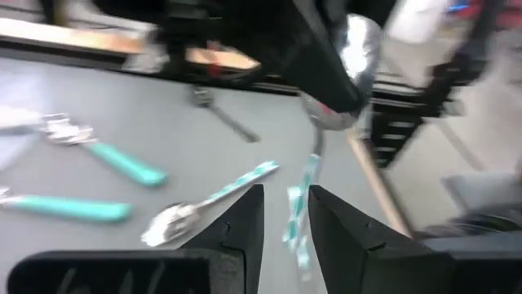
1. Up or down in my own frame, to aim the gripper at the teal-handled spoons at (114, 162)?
down
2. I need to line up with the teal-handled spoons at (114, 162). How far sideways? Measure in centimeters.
20.9 centimeters to the left
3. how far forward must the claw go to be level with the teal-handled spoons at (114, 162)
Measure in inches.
about 8.9 inches
